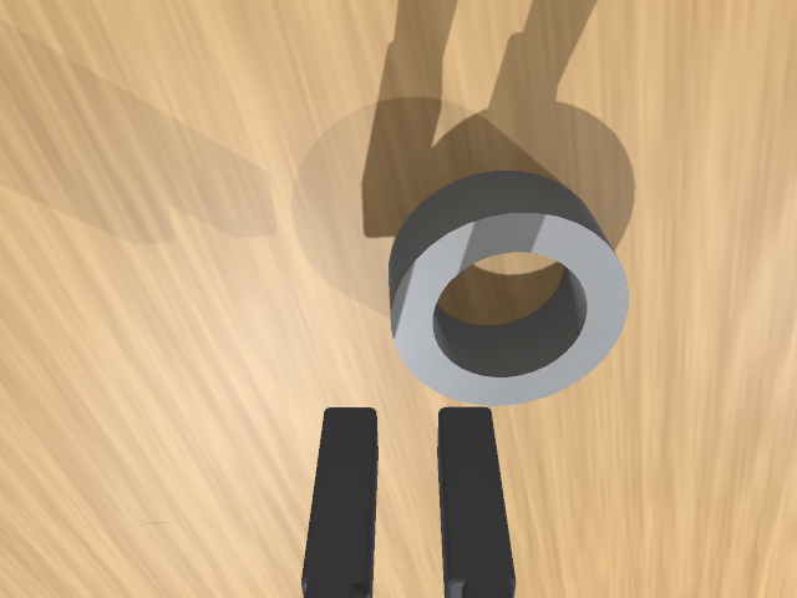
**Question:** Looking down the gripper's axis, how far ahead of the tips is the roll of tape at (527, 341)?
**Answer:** ~0.030 m

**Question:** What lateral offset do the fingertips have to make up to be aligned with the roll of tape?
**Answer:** 0.028 m to the right

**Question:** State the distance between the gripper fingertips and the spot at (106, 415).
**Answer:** ~0.090 m

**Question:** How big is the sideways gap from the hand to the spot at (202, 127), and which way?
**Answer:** 0.041 m to the left

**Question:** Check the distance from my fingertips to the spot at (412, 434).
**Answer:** ~0.055 m

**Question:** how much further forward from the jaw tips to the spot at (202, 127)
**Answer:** ~0.037 m

